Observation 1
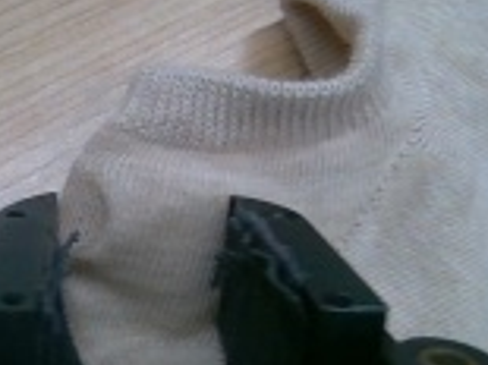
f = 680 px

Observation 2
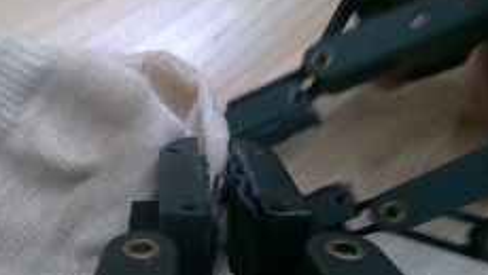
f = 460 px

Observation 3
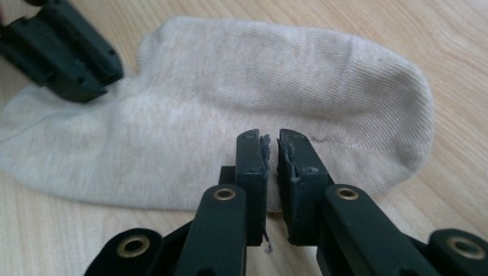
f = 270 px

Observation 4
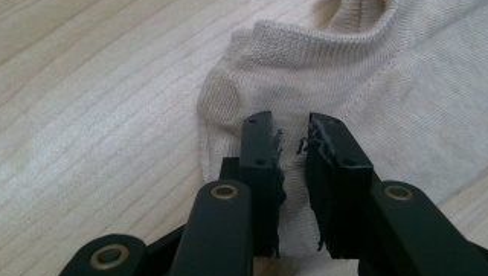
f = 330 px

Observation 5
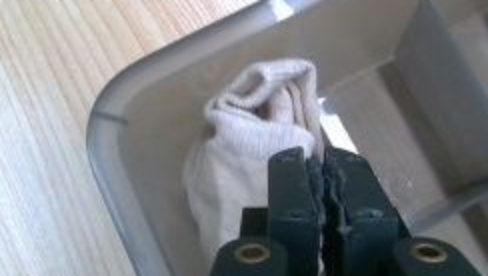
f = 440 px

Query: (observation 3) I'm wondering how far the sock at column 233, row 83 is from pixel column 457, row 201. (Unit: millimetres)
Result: Approximately 97 millimeters.
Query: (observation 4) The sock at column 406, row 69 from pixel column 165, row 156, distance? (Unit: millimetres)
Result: Roughly 86 millimeters in a straight line.
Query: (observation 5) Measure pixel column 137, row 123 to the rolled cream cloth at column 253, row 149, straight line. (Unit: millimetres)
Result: Straight line: 37 millimeters.
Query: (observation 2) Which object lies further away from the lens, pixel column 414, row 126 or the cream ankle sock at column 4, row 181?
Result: The farther one is pixel column 414, row 126.
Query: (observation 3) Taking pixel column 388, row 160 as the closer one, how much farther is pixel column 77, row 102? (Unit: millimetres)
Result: Pixel column 77, row 102 sits 31 millimeters further back.
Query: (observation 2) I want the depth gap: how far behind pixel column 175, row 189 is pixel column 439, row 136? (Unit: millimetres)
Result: 110 millimeters more distance.
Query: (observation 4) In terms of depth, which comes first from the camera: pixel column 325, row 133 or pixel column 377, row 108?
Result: I'd say pixel column 325, row 133.
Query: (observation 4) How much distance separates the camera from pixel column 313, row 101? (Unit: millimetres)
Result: It's about 102 millimeters away.
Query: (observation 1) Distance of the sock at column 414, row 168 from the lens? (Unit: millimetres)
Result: I'd estimate 116 millimeters.
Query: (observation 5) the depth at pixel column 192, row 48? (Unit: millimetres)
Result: Approximately 126 millimeters.
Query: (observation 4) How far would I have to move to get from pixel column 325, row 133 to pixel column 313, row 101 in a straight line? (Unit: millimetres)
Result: approx 18 millimeters
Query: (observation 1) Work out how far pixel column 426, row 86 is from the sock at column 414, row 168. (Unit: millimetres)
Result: They're about 17 millimeters apart.
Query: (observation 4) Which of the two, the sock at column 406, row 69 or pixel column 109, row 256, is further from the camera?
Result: The sock at column 406, row 69, by depth.
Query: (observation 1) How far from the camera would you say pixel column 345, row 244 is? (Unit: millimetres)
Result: Somewhere near 109 millimeters.
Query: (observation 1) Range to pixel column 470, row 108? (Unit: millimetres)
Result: That's 127 millimeters.
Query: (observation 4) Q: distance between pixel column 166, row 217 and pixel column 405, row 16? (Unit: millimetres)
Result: Close to 102 millimeters.
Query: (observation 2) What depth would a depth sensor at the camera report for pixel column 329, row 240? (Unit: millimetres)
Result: That's 77 millimeters.
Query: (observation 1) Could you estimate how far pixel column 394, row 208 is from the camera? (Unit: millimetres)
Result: It's about 113 millimeters away.
